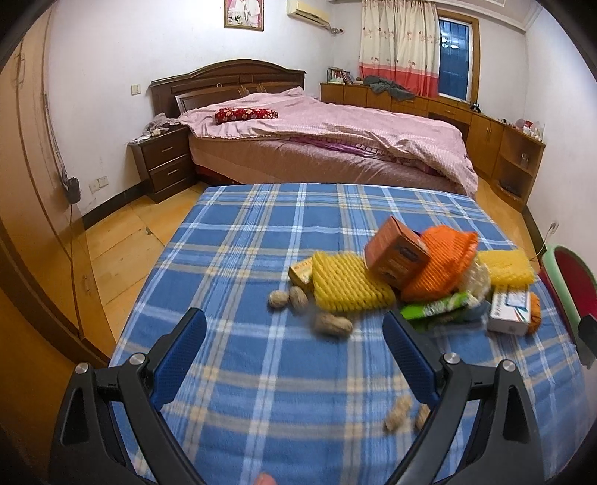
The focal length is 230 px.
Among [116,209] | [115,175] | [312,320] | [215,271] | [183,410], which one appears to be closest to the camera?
[183,410]

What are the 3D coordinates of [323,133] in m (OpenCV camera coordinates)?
(0.129, -0.523, 0.963)

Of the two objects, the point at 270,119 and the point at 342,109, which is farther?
the point at 342,109

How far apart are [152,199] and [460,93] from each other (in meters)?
4.014

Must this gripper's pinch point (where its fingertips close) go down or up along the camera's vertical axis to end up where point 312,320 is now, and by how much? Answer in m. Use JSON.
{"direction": "down", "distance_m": 0.031}

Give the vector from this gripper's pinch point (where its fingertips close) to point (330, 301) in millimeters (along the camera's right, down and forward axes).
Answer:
(29, 11, 55)

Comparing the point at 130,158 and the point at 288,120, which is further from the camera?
the point at 130,158

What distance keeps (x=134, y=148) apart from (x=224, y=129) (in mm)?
776

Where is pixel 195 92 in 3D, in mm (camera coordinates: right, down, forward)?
(-912, -1402, 1589)

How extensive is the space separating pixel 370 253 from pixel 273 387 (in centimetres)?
15.0

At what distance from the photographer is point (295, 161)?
41.42 inches

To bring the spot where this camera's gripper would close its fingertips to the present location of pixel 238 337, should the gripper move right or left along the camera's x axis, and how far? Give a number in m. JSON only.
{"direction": "left", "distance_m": 0.049}

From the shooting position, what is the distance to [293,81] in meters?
2.465

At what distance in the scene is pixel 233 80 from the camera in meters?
1.853

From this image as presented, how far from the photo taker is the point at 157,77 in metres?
1.283

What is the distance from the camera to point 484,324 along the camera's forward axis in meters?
0.171

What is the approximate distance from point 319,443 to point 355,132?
1.055 m

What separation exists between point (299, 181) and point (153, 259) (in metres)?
0.893

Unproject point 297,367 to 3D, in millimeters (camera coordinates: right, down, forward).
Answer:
(2, 95, 163)

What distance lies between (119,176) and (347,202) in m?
1.972

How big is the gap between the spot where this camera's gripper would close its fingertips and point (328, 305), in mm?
62

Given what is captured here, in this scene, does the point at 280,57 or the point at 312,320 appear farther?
the point at 280,57

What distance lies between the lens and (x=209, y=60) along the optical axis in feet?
5.120

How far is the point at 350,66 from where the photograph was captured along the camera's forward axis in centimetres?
279.4

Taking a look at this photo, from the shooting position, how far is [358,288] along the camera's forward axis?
197 millimetres

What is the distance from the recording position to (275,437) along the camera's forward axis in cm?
11.8

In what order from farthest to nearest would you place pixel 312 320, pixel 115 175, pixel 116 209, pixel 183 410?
pixel 116 209
pixel 115 175
pixel 312 320
pixel 183 410
